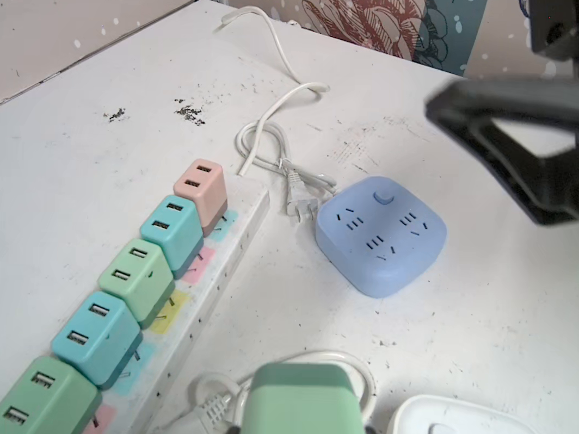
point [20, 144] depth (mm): 443
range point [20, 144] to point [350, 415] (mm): 506
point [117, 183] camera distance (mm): 402
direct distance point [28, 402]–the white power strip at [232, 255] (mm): 159
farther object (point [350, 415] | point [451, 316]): point [451, 316]
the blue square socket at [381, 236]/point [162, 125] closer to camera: blue square socket at [381, 236]
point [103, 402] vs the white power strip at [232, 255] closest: point [103, 402]
